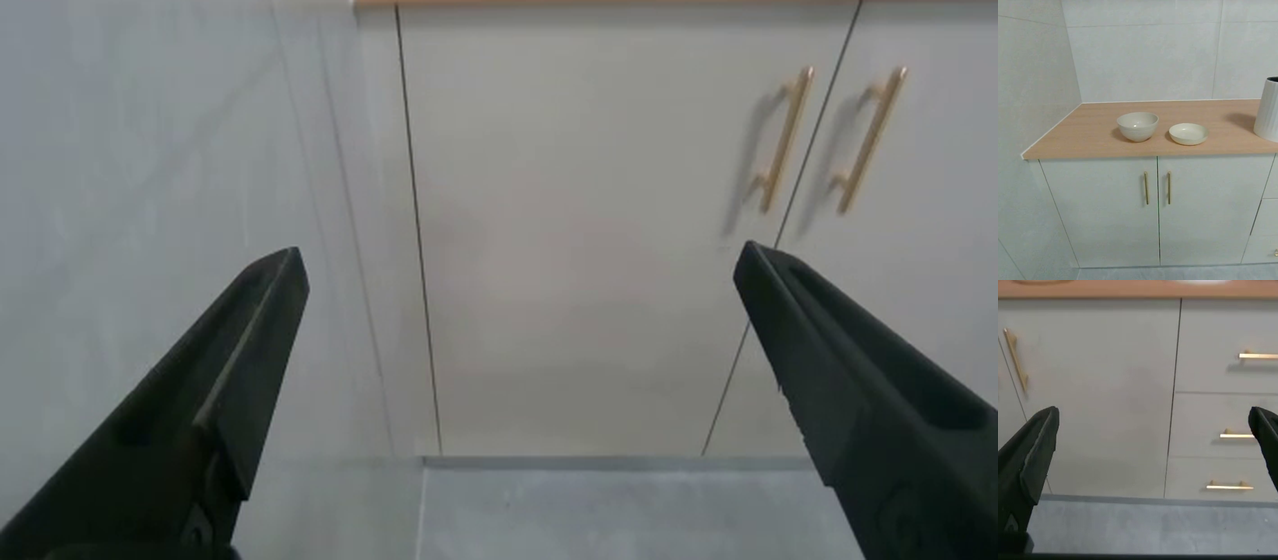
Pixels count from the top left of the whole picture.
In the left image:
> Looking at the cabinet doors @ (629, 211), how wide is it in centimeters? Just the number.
37.9
